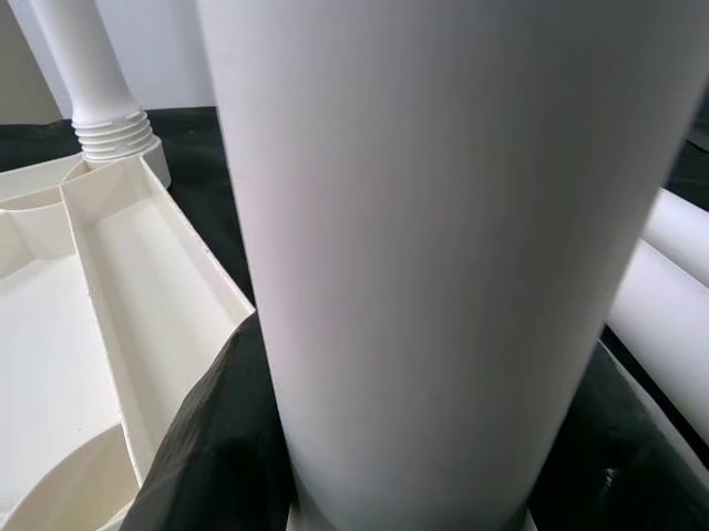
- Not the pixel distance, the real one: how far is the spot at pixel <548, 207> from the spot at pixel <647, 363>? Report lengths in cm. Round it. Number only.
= 21
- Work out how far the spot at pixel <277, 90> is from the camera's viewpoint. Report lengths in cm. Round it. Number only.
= 4
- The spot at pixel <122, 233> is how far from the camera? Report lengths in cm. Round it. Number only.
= 34
